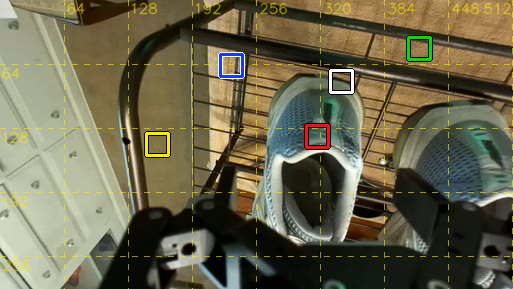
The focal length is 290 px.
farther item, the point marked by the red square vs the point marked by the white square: point marked by the white square
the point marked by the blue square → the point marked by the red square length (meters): 0.45
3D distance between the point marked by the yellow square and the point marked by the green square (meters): 1.58
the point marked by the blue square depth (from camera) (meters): 0.60
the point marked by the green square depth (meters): 0.51
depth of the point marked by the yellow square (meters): 1.80
